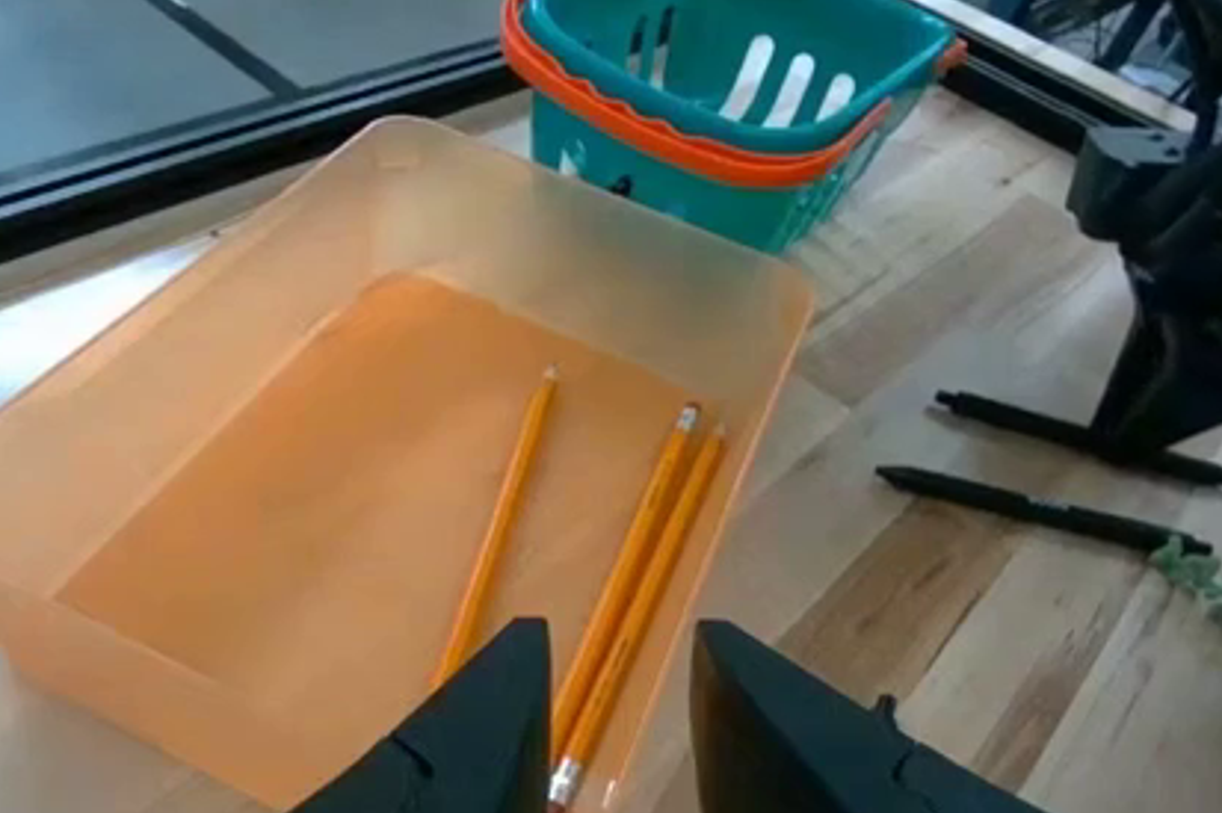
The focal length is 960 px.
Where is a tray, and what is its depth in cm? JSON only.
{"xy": [131, 406], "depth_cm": 29.7}
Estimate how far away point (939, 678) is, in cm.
33.6
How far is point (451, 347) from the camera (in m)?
0.398
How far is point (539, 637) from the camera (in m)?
0.100
